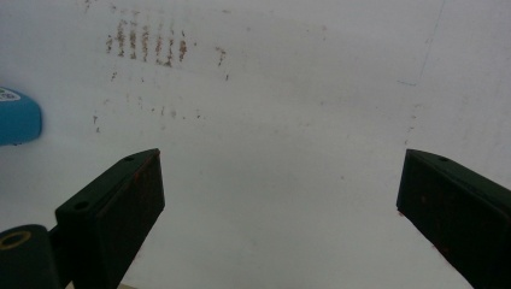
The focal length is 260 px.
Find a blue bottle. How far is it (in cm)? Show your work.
Position in the image: (19, 111)
Edges: (21, 94), (21, 142)
Span in the image = 142 − 94 = 48 px
Actual span ≈ 4.1 cm
Distance = focal length × actual span ÷ span in the image = 260 × 4.1 ÷ 48 = 22.2 cm
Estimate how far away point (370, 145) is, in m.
0.20
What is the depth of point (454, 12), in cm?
18.1
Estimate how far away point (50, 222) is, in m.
0.25
